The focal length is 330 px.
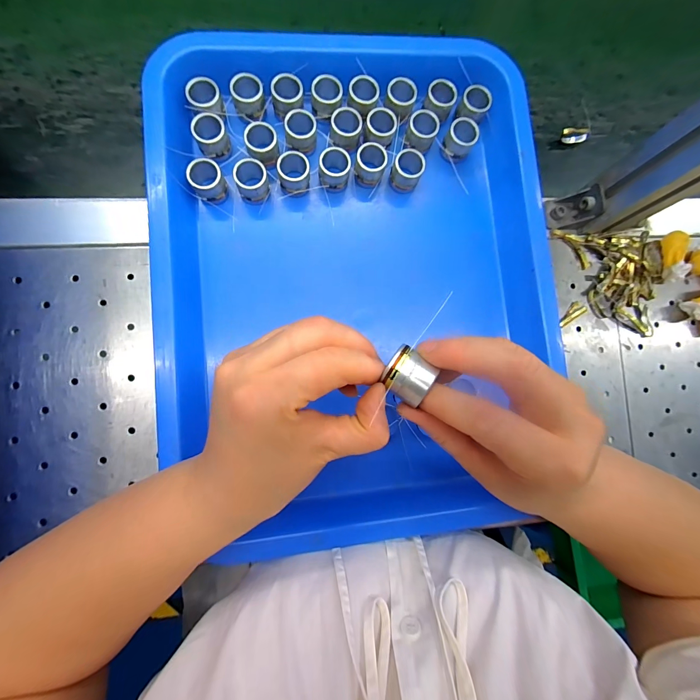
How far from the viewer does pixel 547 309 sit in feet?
0.841

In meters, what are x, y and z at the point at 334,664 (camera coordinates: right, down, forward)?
(-0.008, 0.159, 0.165)

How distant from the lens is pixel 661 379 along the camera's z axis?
30.3cm

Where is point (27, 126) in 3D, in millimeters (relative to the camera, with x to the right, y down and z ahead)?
(-262, -182, 266)

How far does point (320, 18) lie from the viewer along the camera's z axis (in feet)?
1.003

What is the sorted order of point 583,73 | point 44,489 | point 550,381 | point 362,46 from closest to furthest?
1. point 550,381
2. point 44,489
3. point 362,46
4. point 583,73

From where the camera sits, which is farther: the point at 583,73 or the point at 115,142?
the point at 583,73

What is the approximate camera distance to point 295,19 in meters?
0.301

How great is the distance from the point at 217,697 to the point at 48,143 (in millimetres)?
395

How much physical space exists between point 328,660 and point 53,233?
34.4 cm

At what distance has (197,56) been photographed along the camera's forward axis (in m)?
0.241

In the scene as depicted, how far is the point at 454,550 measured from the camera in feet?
0.745

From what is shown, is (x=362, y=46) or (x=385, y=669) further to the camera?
(x=362, y=46)

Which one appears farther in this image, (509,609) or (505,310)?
(505,310)

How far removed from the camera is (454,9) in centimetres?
32.7

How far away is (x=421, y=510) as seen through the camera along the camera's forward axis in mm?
254

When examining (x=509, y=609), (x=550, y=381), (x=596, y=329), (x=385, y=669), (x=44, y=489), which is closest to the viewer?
(x=550, y=381)

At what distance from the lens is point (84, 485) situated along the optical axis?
240 millimetres

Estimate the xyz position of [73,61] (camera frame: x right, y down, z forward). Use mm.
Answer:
(-233, -243, 276)

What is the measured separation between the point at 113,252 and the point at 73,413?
0.126 metres

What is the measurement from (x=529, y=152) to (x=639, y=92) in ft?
0.672

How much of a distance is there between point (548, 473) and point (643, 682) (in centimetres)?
19.1

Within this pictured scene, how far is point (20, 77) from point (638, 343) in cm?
58.0
